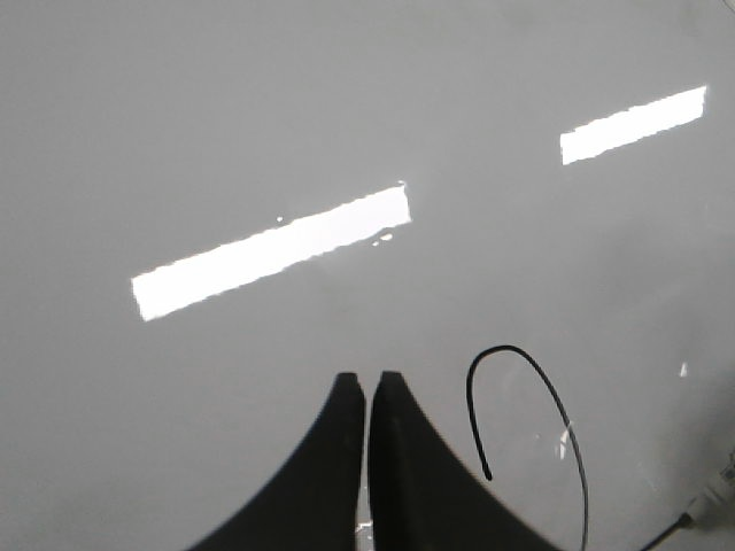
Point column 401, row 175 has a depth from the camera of 35.1 centimetres.
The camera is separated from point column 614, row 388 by 32.8 centimetres.
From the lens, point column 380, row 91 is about 37.6 centimetres away.
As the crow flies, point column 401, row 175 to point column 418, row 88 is 7.5 centimetres.
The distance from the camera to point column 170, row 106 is 32.2 centimetres.
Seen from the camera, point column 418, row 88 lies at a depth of 38.7 centimetres.
